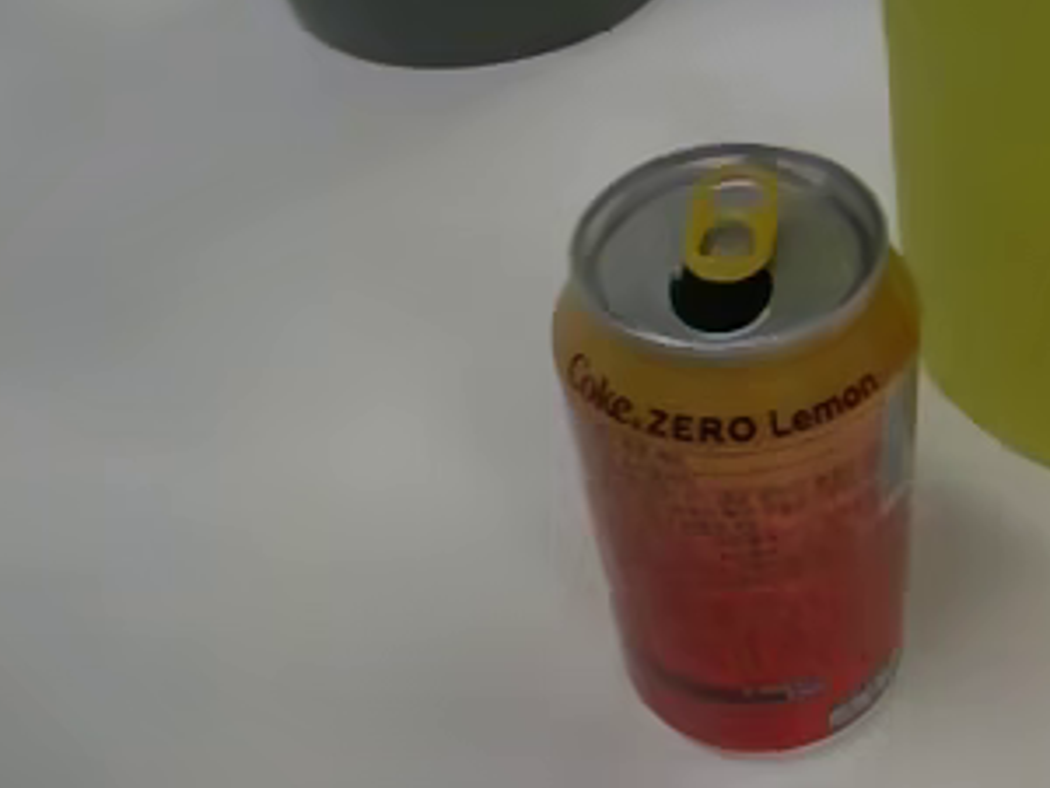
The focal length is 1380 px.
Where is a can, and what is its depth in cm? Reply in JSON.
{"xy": [736, 457], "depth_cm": 22.7}
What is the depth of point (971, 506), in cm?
35.3
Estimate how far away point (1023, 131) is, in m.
0.287
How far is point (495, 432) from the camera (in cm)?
38.4
